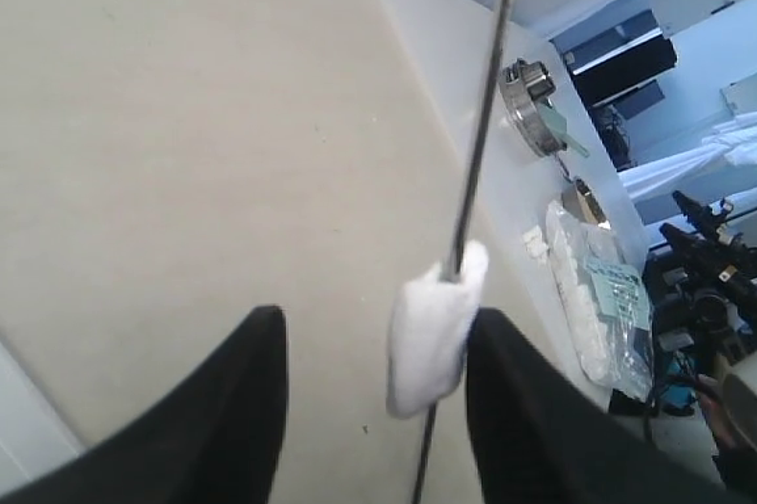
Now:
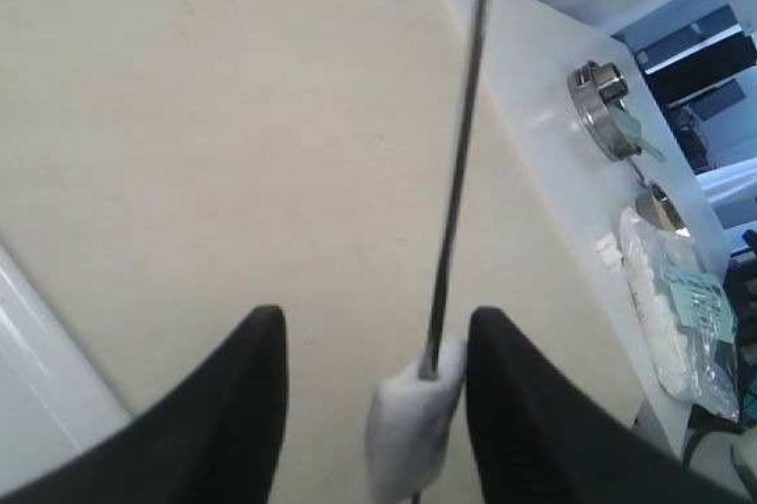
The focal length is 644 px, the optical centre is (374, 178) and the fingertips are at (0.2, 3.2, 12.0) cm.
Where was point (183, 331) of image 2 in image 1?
[121, 335]
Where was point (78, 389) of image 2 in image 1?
[15, 400]
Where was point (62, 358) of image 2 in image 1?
out of view
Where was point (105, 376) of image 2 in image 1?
[42, 385]
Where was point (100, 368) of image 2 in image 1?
[35, 375]
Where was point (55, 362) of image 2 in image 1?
out of view
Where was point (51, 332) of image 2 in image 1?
out of view
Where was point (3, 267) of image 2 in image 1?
out of view
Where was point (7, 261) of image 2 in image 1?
out of view
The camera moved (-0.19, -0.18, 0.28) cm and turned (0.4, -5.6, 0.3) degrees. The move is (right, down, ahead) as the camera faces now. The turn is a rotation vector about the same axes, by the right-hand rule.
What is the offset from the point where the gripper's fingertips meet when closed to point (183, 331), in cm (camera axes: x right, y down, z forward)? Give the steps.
Same point in image 1: (121, 335)
Lens distortion: small
With the camera's turn undone = (121, 335) rotated by (-0.4, 5.6, -0.3) degrees = (192, 336)
Parallax in x = 192 − 183 = 9 px, too small to triangulate
Depth by eye ≈ 32.8 cm
Right of the camera = (x − centre x) × depth / focal length = (183 − 374) × 32.8 / 644 = -9.7 cm
Down from the camera = (y − centre y) × depth / focal length = (331 − 178) × 32.8 / 644 = 7.8 cm
From the fingertips = (right, down, depth) − fingertips = (-9.7, 7.8, 32.8) − (0.2, 3.2, 12.0) = (-9.9, 4.6, 20.8) cm
Would the fingertips close on that exact spot? no
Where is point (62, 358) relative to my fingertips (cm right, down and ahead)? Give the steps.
Same point in image 1: out of view, so can't triangulate
Depth by eye ≈ 26.9 cm
Right of the camera ≈ -12.9 cm
Down from the camera ≈ 7.4 cm
From the fingertips = (right, down, depth) − fingertips = (-12.9, 7.4, 26.9) − (0.2, 3.2, 12.0) = (-13.1, 4.2, 14.9) cm
Would the fingertips close on that exact spot? no
